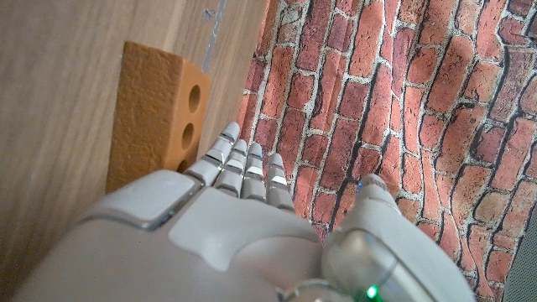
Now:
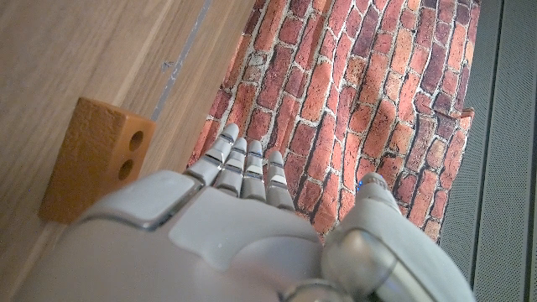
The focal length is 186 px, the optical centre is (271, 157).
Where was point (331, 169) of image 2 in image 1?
[390, 132]
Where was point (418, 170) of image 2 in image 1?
[507, 120]
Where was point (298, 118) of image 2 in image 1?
[346, 76]
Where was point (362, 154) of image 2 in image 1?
[425, 110]
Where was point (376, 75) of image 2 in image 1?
[443, 6]
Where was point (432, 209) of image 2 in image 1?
[528, 167]
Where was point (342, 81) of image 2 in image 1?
[396, 23]
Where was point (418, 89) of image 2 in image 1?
[504, 13]
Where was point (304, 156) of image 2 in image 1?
[356, 120]
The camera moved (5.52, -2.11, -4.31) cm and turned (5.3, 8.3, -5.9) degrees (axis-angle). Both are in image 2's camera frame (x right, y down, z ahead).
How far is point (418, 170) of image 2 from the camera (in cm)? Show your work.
In image 1: (507, 120)
Lens distortion: small
Without the rotation = (507, 120) rotated by (-5.3, -8.3, 5.9) degrees = (447, 161)
Disparity in x = 447 - 418 = 29 px
Pixels from centre = 447 - 271 = 176 px
Depth = (focal length * move right - pixels from centre * move ahead) / disparity = (186 * 5.52 - 176 * (-4.31)) / 29 = (1026.72 - (-758.56)) / 29 = 1785.28 / 29 = 61.6 cm
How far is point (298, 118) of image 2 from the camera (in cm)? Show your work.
In image 1: (346, 76)
Lens distortion: small, but non-square pixels can throw off triangulation
Depth by eye ≈ 56.1 cm
